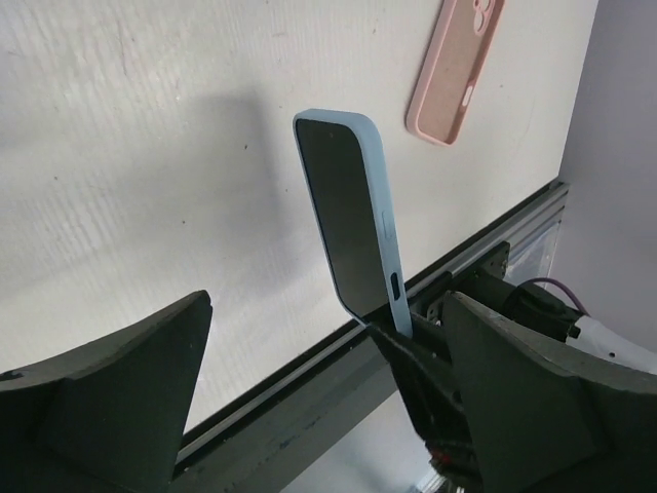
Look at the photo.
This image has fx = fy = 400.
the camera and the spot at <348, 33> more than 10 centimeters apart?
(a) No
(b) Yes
b
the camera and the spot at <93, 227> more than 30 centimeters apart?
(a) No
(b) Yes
a
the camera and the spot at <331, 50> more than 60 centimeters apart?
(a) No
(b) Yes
a
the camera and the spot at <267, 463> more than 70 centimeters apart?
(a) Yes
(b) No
b
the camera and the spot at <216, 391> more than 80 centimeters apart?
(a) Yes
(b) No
b
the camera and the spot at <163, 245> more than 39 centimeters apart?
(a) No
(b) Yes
a
